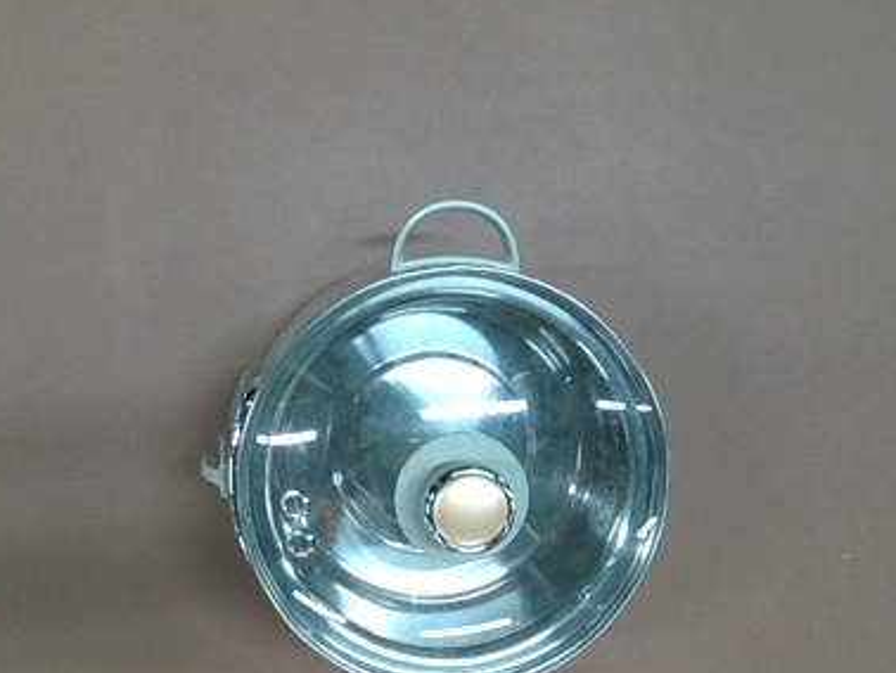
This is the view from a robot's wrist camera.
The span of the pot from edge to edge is 0.240 metres.
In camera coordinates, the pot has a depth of 0.464 metres.
